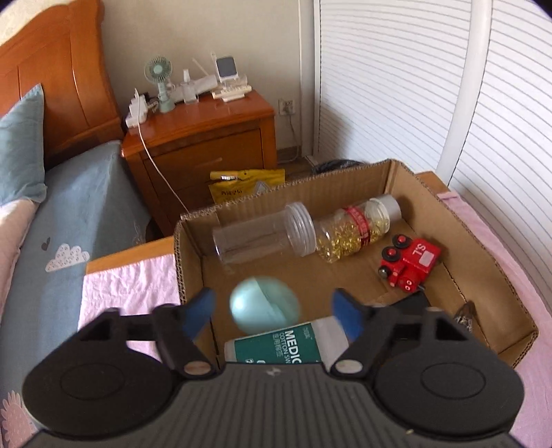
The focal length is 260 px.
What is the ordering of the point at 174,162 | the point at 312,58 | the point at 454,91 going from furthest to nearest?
the point at 312,58
the point at 174,162
the point at 454,91

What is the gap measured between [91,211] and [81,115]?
446mm

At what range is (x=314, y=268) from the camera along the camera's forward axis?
0.253 metres

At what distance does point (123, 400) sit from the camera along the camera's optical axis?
1.65 inches

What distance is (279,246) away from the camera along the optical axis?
9.66 inches

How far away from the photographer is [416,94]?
0.546 meters

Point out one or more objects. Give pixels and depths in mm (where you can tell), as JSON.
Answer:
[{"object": "red toy train", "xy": [409, 264], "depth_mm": 210}, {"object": "cardboard box", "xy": [490, 272], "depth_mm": 165}, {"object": "nightstand", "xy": [200, 138], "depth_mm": 700}, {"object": "clear jar", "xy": [262, 238]}, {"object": "pale blue ball", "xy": [264, 305]}]

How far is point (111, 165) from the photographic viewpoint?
62.1 cm

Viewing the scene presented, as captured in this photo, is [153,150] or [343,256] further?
[153,150]

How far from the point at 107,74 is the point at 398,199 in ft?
3.081

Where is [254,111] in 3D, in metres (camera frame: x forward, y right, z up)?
(0.703, -0.056, 0.357)

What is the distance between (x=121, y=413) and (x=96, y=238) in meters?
0.538

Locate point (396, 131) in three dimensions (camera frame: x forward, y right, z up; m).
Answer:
(0.693, 0.385, 0.311)

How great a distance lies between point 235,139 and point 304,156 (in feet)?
2.203

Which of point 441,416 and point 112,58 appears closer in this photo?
point 441,416

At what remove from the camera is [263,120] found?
73.4 centimetres

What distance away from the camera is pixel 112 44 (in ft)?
2.084

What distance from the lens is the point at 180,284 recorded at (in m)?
0.184
